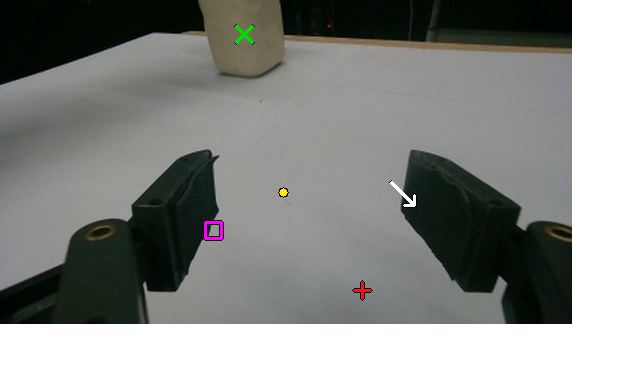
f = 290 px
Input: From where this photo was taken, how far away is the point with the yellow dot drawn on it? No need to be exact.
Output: 202 millimetres
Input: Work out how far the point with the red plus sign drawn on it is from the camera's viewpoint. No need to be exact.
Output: 142 millimetres
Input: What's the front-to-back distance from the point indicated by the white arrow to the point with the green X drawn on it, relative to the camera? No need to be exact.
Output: 243 millimetres
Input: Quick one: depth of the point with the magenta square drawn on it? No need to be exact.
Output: 182 millimetres
